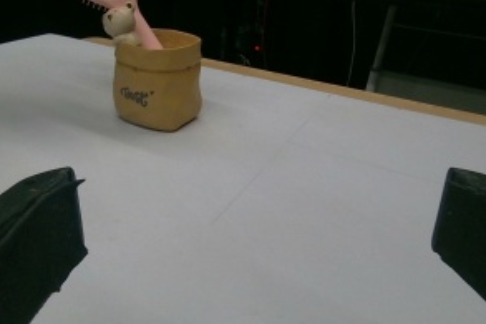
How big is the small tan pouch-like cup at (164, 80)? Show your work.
Actual size ~ 7.8 cm
Opposite edges: (113, 80), (198, 80)
Size in pixels = 198 - 113 = 85 px
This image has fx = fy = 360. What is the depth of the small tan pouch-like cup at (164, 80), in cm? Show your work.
Distance from the camera = focal length * actual size / size in pixels = 360 * 7.8 / 85 = 33.0 cm
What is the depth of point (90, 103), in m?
0.38
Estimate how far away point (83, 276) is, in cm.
19.0
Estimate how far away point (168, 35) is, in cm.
34.9
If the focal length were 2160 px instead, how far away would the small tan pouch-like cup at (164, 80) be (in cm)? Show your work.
Distance from the camera = focal length * actual size / size in pixels = 2160 * 7.8 / 85 = 198.2 cm
